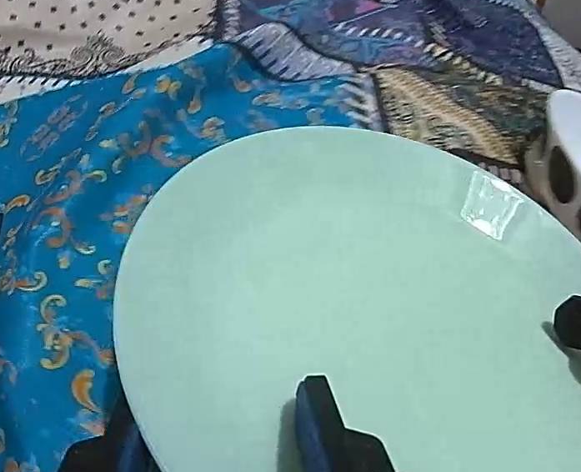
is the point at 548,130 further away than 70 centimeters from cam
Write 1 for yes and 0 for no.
0

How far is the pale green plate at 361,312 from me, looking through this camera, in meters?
0.146 meters

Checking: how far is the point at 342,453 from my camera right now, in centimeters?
8.7 centimeters

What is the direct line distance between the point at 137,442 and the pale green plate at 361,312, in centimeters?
7.6 centimeters

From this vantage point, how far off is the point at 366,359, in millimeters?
138 millimeters

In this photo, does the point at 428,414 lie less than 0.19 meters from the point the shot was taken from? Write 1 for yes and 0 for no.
1

